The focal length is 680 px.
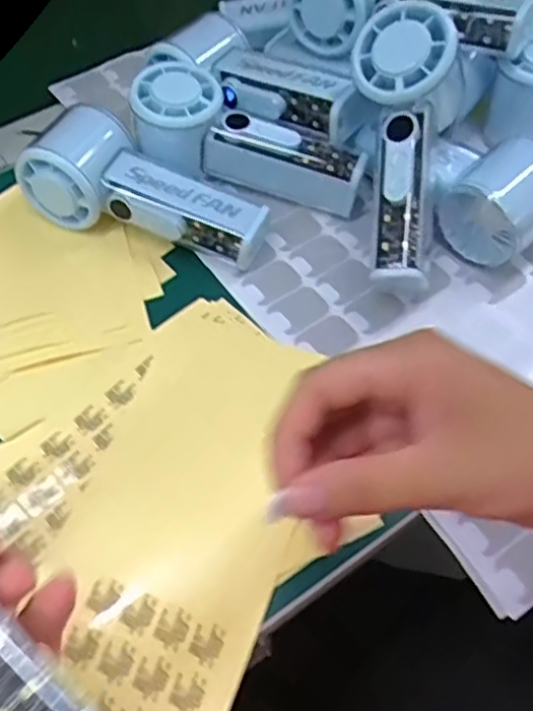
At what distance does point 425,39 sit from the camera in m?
0.38

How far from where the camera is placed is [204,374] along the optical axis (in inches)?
14.57

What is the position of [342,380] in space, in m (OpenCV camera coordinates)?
(0.027, 0.009, 0.246)

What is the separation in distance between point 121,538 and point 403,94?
28.0cm

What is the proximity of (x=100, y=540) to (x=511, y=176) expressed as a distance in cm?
32.9

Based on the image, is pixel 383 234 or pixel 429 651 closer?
pixel 383 234

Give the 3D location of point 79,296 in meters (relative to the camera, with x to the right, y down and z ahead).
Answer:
(-0.114, -0.036, 0.408)

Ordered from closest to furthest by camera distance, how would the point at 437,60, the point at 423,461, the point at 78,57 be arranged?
the point at 423,461 < the point at 437,60 < the point at 78,57

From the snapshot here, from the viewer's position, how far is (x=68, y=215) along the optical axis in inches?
16.57

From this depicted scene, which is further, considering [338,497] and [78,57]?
[78,57]

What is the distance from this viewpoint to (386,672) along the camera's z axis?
0.48 metres

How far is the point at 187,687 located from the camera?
289mm

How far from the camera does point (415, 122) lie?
383mm

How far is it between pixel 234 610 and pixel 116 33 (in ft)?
2.01

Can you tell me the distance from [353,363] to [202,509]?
123mm

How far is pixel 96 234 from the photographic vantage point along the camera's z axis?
43.4 cm

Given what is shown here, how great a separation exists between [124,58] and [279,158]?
203 mm

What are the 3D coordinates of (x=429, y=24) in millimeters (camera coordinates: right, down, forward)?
(88, -179, 378)

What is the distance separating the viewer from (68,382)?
1.221 feet

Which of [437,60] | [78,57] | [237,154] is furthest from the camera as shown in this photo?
[78,57]

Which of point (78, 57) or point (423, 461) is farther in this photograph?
point (78, 57)

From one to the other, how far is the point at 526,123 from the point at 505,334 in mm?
160

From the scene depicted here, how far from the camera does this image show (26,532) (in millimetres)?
319
